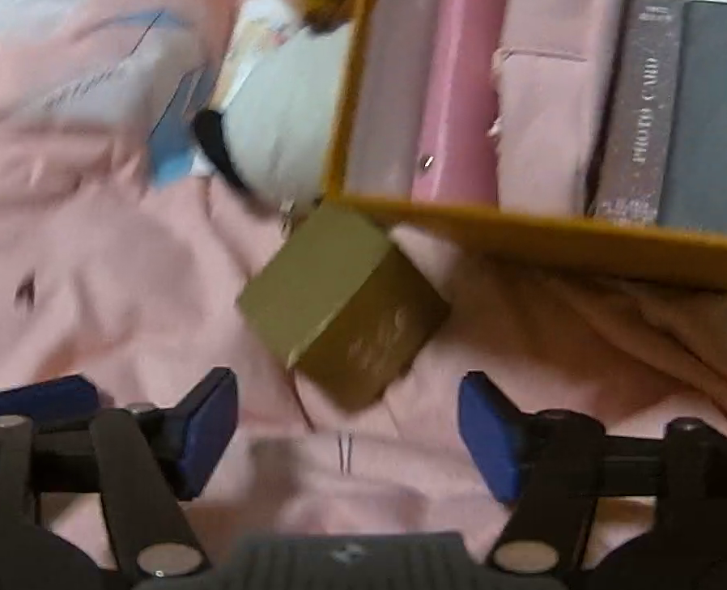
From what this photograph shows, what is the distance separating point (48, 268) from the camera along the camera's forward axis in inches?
10.23

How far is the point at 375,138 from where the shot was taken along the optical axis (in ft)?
0.608

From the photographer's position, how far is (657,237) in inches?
4.68

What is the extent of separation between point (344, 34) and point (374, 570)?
242mm

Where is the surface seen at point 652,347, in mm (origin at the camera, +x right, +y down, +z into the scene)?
(107, 21, 208)

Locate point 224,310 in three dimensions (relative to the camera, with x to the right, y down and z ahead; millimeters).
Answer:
(-63, 7, 274)

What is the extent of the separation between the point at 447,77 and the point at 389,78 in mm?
21

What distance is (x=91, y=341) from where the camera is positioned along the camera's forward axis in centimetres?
25.5

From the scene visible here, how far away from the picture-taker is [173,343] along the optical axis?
265mm

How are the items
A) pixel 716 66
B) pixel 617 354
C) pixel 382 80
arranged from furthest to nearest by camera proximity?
pixel 617 354 > pixel 382 80 > pixel 716 66

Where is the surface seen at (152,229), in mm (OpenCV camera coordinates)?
(-107, -32, 295)

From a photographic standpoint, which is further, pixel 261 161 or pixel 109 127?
pixel 109 127

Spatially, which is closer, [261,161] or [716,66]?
[716,66]

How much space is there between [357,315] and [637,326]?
106mm

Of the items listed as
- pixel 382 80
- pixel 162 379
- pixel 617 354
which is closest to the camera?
pixel 382 80

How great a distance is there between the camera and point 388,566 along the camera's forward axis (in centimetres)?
5.8

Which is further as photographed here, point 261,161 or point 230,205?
point 230,205

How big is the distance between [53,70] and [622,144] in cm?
28.2

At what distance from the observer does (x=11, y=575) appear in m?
0.050

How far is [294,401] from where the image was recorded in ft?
0.871

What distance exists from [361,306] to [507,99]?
0.303ft

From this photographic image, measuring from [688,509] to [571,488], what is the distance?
17 mm

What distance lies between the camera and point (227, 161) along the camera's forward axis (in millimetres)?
277
